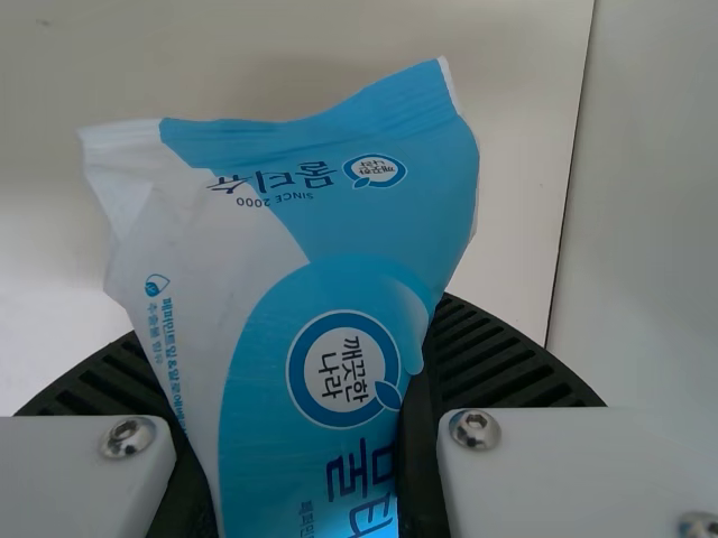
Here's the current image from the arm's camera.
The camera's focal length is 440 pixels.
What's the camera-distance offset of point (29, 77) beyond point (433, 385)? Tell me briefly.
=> by 31 mm
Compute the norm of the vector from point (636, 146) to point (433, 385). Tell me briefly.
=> I get 110 mm.
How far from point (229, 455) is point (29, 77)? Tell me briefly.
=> They're about 110 mm apart.
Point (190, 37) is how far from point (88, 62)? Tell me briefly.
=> Best guess: 27 mm.
